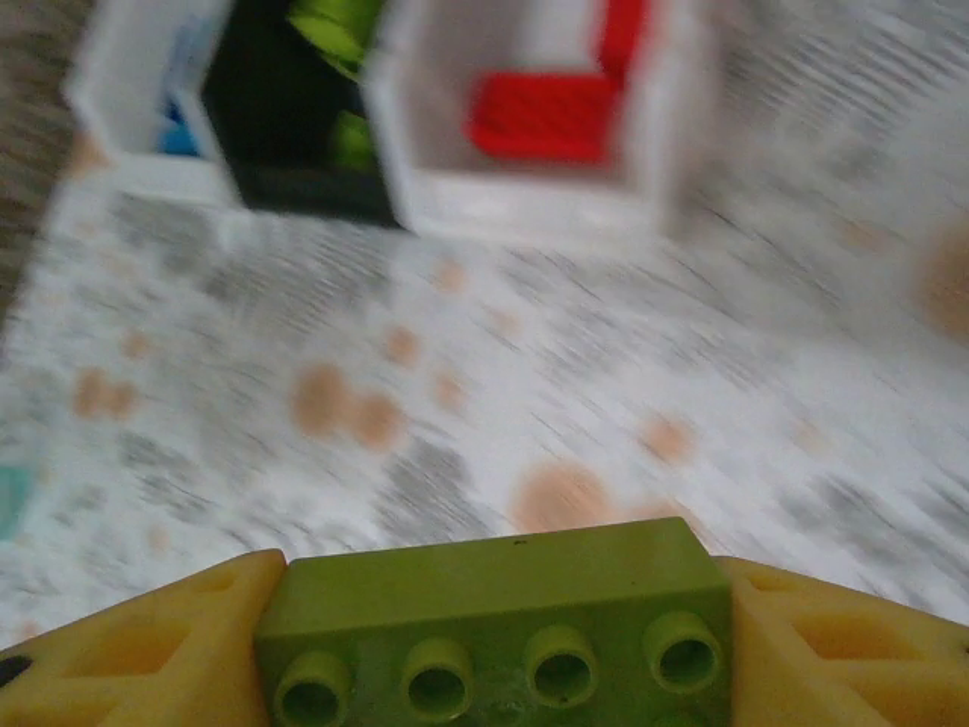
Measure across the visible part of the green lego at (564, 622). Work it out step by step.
Physical span ~ 6.1 cm
Endpoints: (261, 622), (730, 622)
Span in the image = 730 - 261 = 469 px
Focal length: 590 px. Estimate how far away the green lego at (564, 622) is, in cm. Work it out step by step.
Distance from the camera = focal length * physical span / span in the image = 590 * 6.1 / 469 = 7.7 cm
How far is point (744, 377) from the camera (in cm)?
22.3
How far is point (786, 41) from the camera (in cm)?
24.4
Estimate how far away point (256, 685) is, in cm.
7.8
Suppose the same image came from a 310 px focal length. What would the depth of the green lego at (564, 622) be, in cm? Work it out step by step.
Distance from the camera = focal length * physical span / span in the image = 310 * 6.1 / 469 = 4.0 cm
